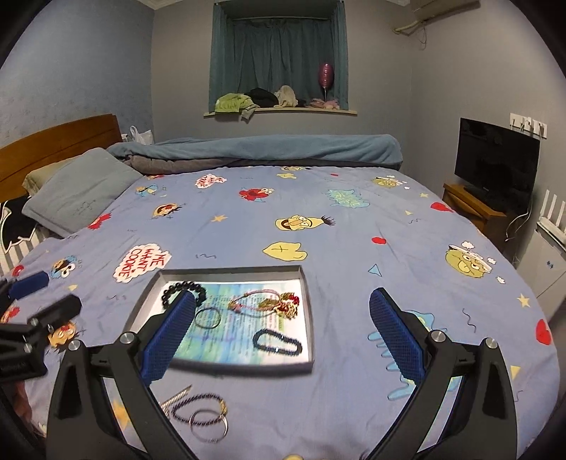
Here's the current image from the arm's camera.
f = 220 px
Point column 392, row 84 sits 174.1 centimeters from the camera.
The straight-line distance between point column 218, row 85 and the gold pin located at column 175, row 396 is 253.1 centimeters.
As for point column 319, row 162 and the gold pin located at column 175, row 396, the farther away is point column 319, row 162.
The estimated depth of point column 218, row 85 from the camera is 189.8 centimeters.
